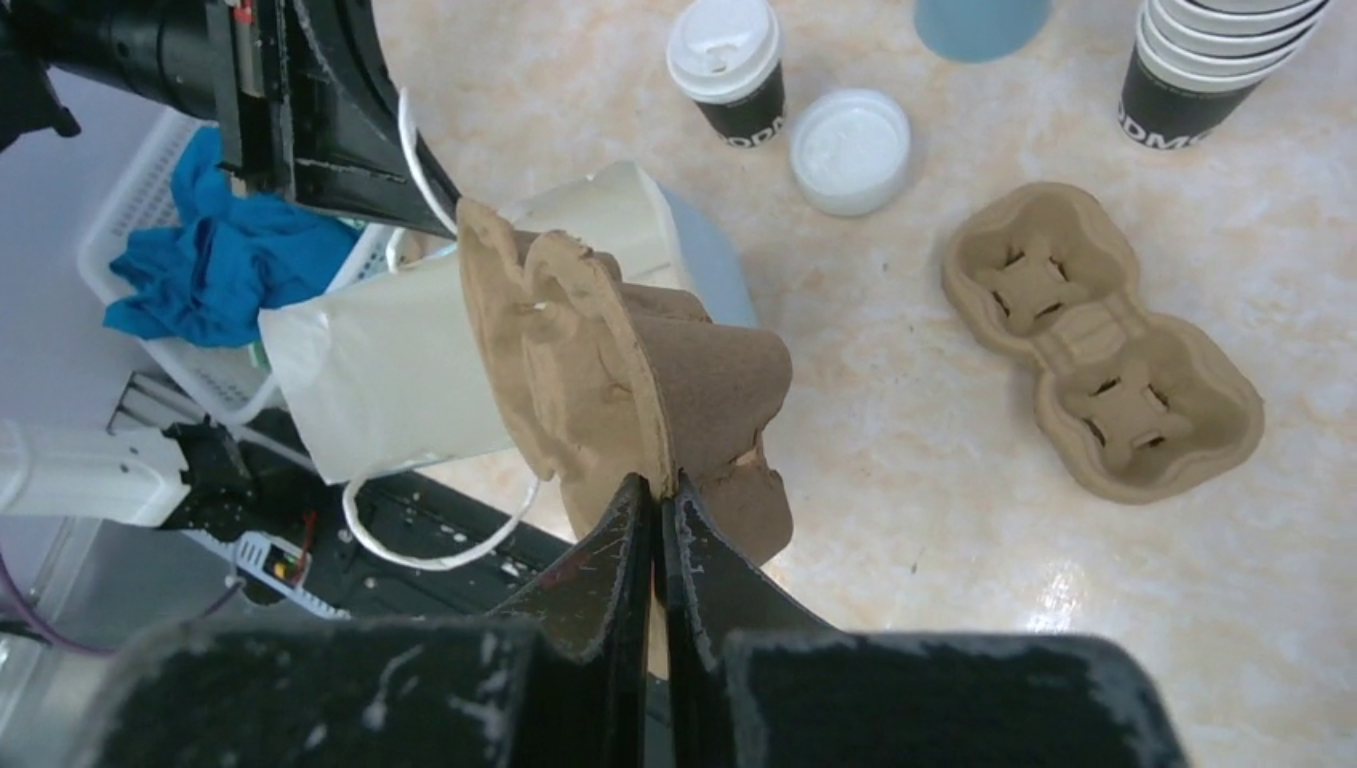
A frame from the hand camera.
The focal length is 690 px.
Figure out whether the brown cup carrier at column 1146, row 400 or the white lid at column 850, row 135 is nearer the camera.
The brown cup carrier
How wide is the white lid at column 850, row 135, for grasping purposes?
Around 9.1 centimeters
